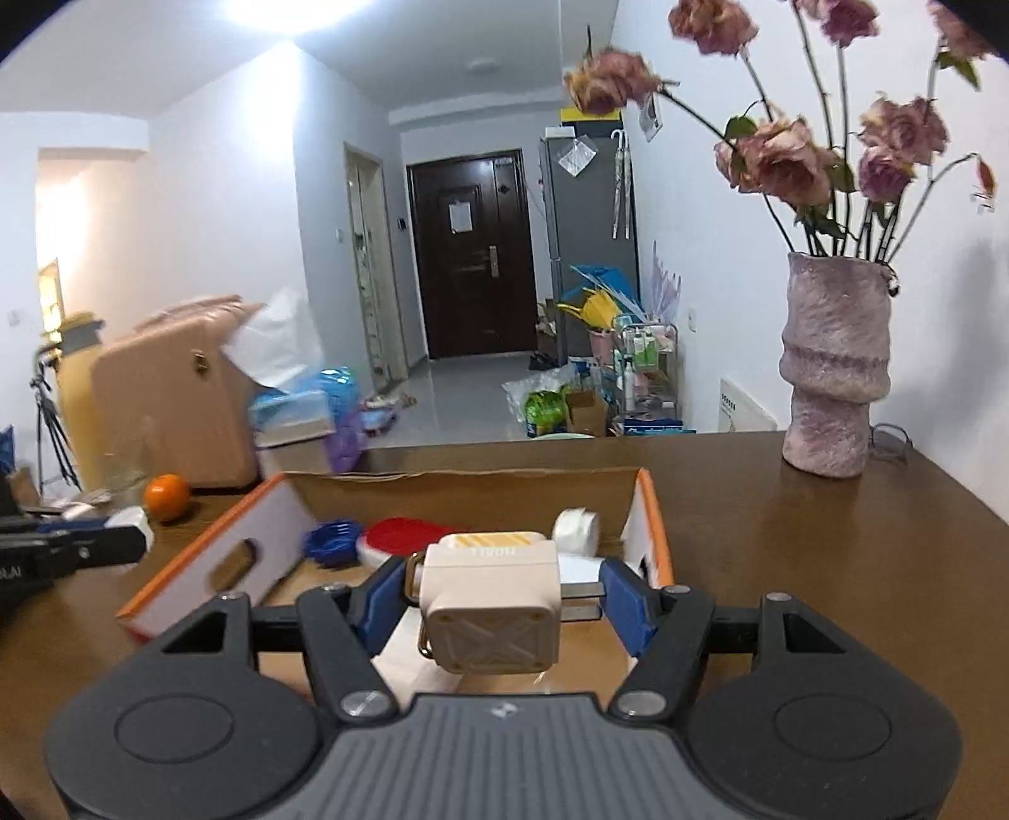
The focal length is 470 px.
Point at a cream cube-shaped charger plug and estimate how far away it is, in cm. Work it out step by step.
Position in the image: (489, 588)
Edge pixels: (420, 603), (560, 603)
Size in pixels = 560 − 420 = 140 px
True size ≈ 3.6 cm
Depth = focal length × true size / size in pixels = 470 × 3.6 / 140 = 12.1 cm
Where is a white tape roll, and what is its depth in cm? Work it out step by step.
Position in the image: (576, 530)
Edge pixels: (552, 532), (598, 532)
Size in pixels = 598 − 552 = 46 px
True size ≈ 3.4 cm
Depth = focal length × true size / size in pixels = 470 × 3.4 / 46 = 34.7 cm
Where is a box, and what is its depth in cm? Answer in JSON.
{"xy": [586, 408], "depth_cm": 230.8}
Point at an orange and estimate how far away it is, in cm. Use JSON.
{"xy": [166, 496], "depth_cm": 46.2}
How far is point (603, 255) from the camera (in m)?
2.674
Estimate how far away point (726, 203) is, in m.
1.129
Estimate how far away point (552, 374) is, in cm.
274.3
